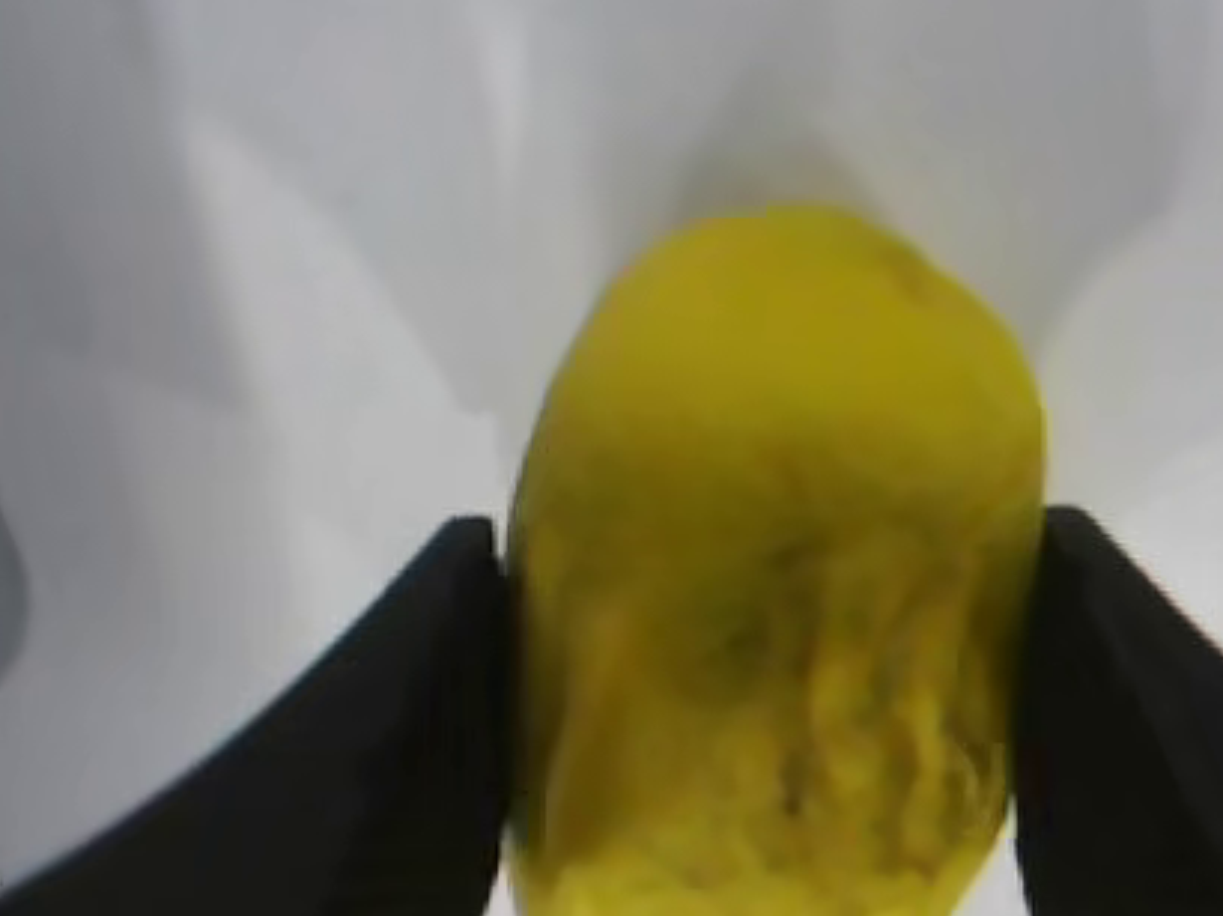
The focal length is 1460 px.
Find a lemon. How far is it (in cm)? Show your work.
Position in the image: (783, 487)
Endpoints: (518, 585), (1016, 645)
Size in pixels = sqrt((1016 - 518)^2 + (645 - 585)^2) = 502 px
Physical size: about 3.9 cm
Distance from the camera = focal length * physical size / size in pixels = 1460 * 3.9 / 502 = 11.3 cm
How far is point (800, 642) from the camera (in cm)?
10.8
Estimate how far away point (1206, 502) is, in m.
0.14
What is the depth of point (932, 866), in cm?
11.4
